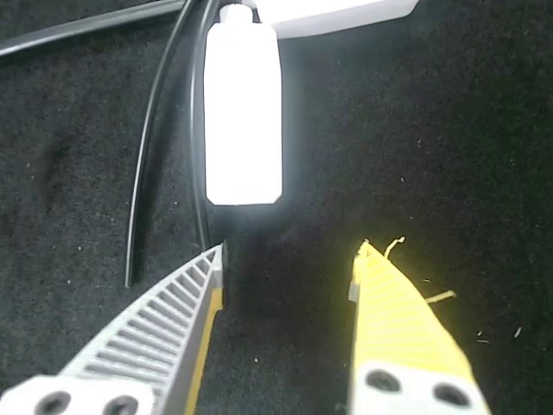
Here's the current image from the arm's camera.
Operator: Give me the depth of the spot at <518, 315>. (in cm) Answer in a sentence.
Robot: The spot at <518, 315> has a depth from the camera of 14.0 centimeters.
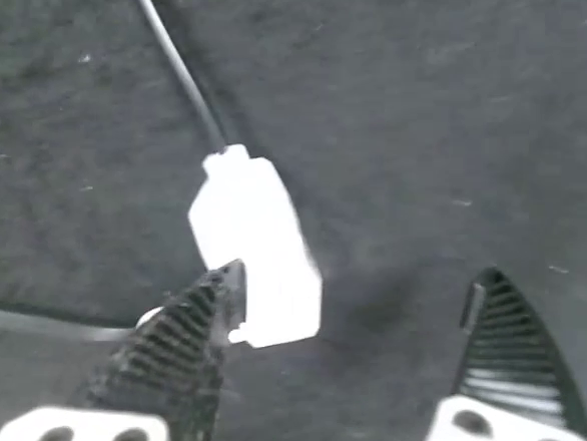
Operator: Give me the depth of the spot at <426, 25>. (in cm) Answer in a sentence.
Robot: The spot at <426, 25> has a depth from the camera of 12.3 centimeters.
